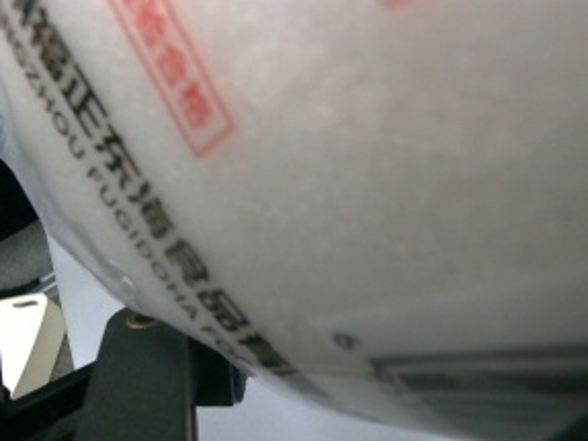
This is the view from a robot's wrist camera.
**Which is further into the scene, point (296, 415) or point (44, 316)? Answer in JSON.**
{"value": "point (44, 316)"}

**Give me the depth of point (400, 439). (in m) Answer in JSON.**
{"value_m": 0.138}

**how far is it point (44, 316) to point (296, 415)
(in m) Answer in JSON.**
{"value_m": 1.112}

